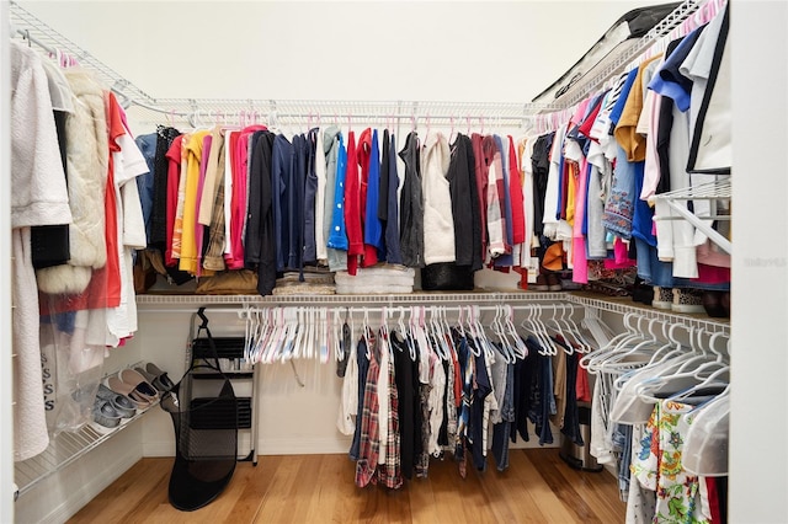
* **the handbag observed depth:** 196 centimetres
* **the hanging clothes rod at (378, 310) distance from lens:** 193 centimetres
* **sensor-to-white fur jacket distance:** 122 centimetres
* **camera depth of the spot at (137, 59):** 206 centimetres
